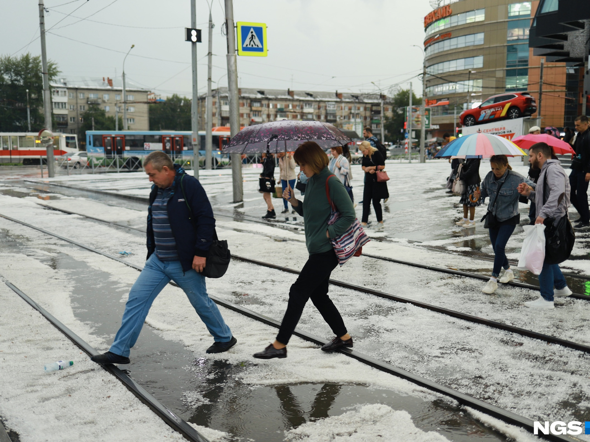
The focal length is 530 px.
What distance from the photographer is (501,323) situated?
16.7 ft

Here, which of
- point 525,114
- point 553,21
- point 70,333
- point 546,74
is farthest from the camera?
point 546,74

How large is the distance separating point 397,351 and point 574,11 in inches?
769

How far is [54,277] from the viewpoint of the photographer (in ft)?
23.8

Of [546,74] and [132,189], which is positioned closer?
[132,189]

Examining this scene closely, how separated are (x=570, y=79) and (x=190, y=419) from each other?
77380mm

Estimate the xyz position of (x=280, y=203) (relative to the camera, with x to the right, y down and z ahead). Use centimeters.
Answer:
(-42, -52, 1600)

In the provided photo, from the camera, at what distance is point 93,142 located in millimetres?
40615

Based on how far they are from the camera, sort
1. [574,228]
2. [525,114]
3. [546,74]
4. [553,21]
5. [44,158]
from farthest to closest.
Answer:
[546,74], [44,158], [525,114], [553,21], [574,228]

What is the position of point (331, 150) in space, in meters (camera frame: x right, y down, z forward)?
(0.77, -1.48, 11.22)

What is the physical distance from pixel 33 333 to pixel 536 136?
5.83 m

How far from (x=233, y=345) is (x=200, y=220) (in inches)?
46.4

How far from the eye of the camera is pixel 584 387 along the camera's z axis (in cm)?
373

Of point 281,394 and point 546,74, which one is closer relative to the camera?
point 281,394

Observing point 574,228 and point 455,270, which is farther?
point 574,228

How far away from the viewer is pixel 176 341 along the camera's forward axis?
4.81 metres

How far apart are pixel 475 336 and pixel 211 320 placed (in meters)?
2.37

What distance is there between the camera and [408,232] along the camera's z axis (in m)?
10.7

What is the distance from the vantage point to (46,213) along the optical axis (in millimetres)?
14380

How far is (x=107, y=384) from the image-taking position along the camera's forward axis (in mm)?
3884

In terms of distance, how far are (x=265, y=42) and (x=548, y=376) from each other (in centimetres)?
1249

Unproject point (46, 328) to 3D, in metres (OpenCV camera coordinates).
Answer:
(-2.38, 1.03, 5.13)

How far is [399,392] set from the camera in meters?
3.72
